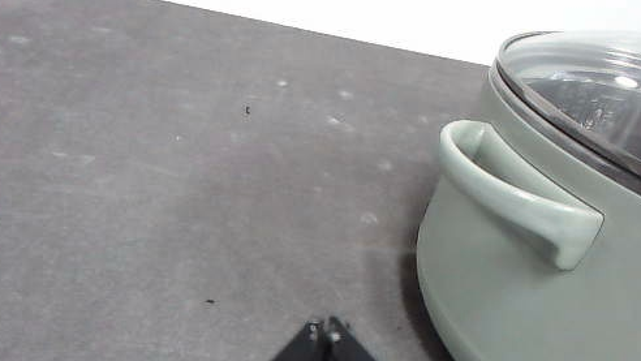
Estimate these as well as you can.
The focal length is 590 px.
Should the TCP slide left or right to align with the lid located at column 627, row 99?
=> From what I can see, right.
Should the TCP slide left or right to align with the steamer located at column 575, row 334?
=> From what I can see, right.
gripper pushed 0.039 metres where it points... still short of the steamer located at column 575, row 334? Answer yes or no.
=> yes
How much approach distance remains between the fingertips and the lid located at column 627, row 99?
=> 226 millimetres more.
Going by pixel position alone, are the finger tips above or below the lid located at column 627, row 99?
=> In the shot, the finger tips are below the lid located at column 627, row 99.
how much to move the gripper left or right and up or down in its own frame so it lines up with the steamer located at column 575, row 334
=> Move the gripper 102 millimetres right and 57 millimetres down.
